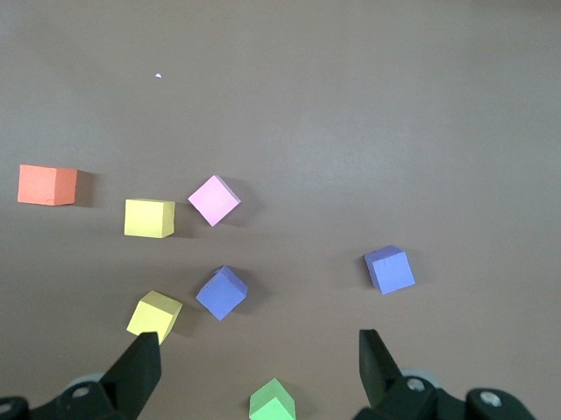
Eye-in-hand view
- Give me the range from the camera to pixel x=457, y=174. I need it in cm. Tell me briefly.
- I'd estimate 61cm.
- Give me the depth of pixel x=399, y=44. I need it in cm. Tell me briefly.
- Somewhere near 59cm.
- Tell me how far into the scene pixel x=407, y=187 sits, measured from the camera. I need it in cm. Tell me briefly.
- Approximately 61cm.
- Estimate how far from the lens pixel x=314, y=399 is. I need it in cm. Tell me briefly.
- Around 64cm.
